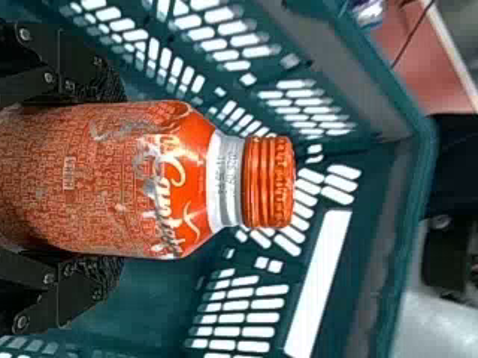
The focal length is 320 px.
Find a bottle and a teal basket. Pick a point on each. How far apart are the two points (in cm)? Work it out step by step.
Bottle: at (93, 179), depth ≈ 12.2 cm
Teal basket: at (392, 297), depth ≈ 23.9 cm
Offset across the image ≈ 18.9 cm
Depth offset = 23.9 − 12.2 = 11.7 cm
Straight-line distance = √(offset across the image² + depth offset²) = √(18.9² + 11.7²) = 22.2 cm
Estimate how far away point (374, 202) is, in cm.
28.8
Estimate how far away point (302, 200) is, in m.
0.358
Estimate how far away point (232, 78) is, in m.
0.306
